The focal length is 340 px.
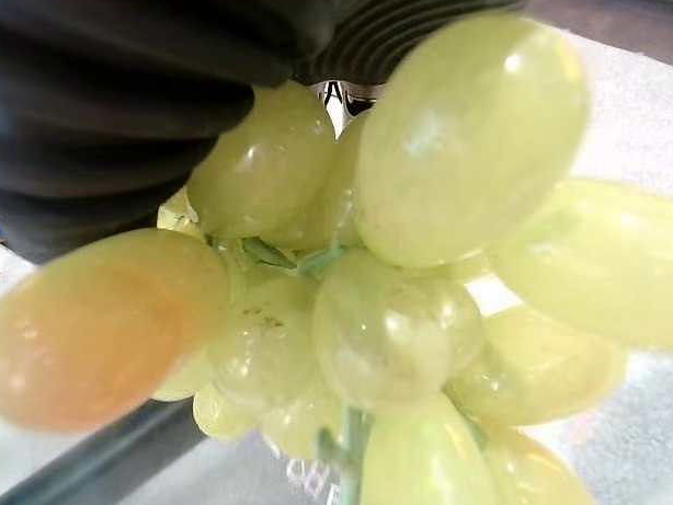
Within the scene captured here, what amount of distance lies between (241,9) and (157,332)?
0.178 ft

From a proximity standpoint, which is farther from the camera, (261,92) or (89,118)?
(261,92)

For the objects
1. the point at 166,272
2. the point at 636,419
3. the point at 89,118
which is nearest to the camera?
the point at 89,118

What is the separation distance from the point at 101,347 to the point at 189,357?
1.8 centimetres

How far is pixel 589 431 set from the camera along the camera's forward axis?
22.4cm

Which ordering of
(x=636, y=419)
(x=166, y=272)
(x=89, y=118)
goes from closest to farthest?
(x=89, y=118) < (x=166, y=272) < (x=636, y=419)

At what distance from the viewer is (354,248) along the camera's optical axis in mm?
81

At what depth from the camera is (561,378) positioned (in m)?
0.076

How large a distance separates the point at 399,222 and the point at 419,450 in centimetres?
4.5

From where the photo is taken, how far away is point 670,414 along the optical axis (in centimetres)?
22.4

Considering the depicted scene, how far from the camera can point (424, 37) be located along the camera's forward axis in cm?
6.5

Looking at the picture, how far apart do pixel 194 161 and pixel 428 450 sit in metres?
0.070

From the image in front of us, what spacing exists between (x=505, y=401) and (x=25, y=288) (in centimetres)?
9.7

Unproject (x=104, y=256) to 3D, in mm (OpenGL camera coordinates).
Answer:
(-42, -1, -62)

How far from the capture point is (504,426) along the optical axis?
0.077 meters

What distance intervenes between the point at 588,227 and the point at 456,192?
0.026 m

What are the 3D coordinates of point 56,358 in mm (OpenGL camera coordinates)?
(-46, -17, -55)

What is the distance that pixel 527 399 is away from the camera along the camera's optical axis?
0.252ft

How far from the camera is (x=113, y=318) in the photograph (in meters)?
0.059

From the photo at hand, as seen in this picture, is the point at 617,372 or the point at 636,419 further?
the point at 636,419

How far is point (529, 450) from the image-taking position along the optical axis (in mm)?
76

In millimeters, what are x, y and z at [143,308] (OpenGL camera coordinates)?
(-35, -10, -62)

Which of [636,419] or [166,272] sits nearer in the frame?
[166,272]
